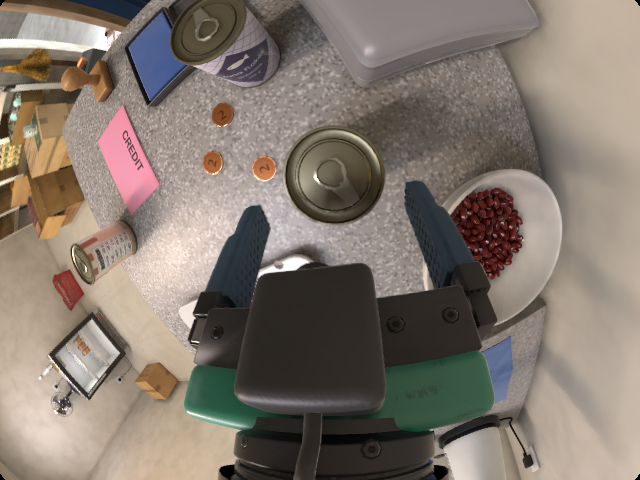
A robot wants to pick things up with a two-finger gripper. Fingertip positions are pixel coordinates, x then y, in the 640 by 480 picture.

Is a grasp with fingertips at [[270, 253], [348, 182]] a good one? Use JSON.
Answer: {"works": false, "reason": "finger_hits_object"}

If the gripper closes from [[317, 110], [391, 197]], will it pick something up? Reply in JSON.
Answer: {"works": true}

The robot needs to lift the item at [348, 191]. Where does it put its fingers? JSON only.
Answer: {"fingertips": [[280, 153], [390, 192]]}

